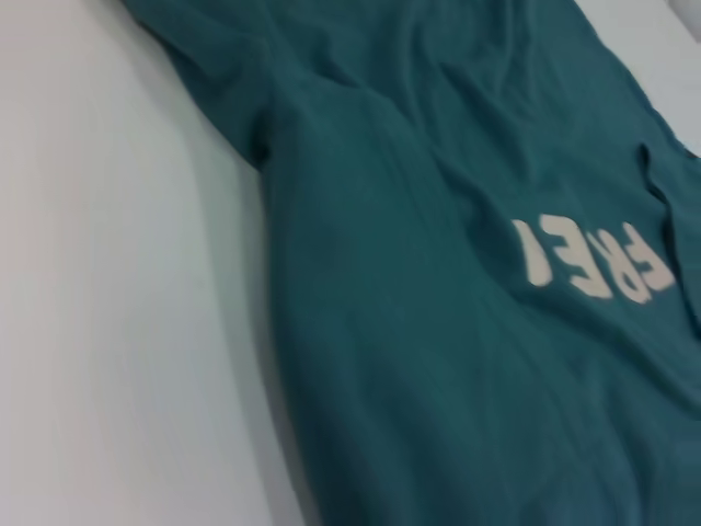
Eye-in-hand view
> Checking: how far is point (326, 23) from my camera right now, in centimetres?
roughly 36.2 cm
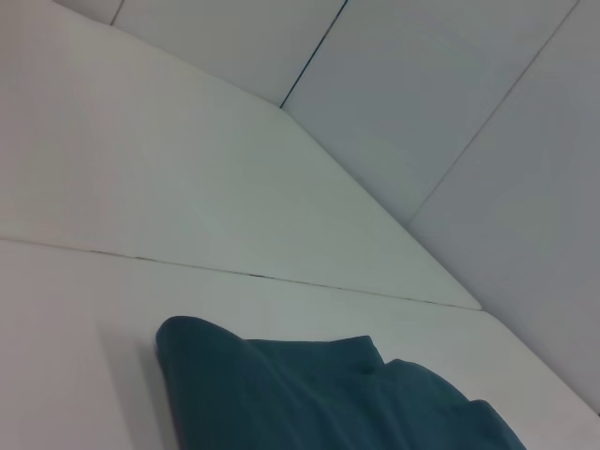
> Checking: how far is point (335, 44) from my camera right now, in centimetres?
roughly 110.2 cm
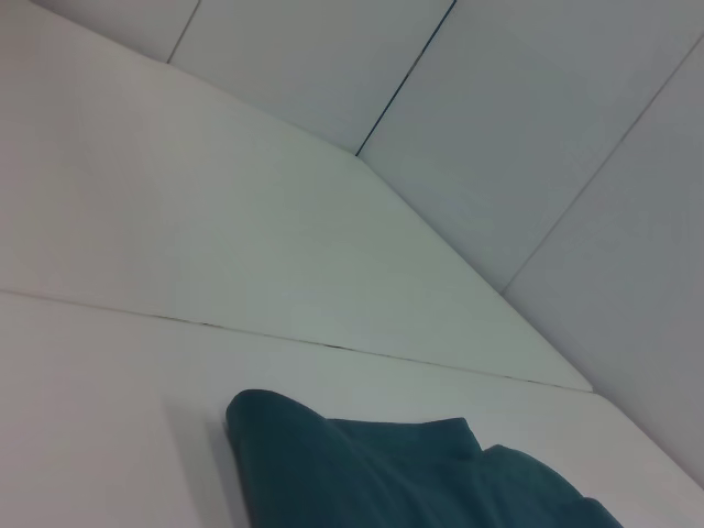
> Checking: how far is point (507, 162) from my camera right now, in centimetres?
roughly 98.8 cm
